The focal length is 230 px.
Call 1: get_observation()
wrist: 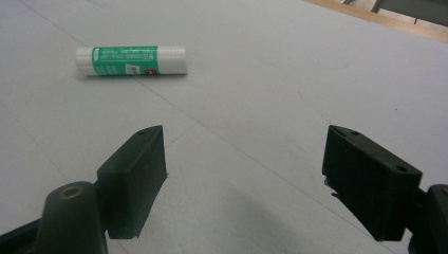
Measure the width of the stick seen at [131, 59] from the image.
2.4 centimetres.

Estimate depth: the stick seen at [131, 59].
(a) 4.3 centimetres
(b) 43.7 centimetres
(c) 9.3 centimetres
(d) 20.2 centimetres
d

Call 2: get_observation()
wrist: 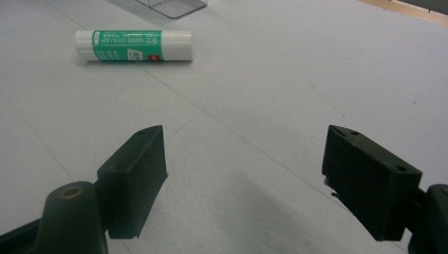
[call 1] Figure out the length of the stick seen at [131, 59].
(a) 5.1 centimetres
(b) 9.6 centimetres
b

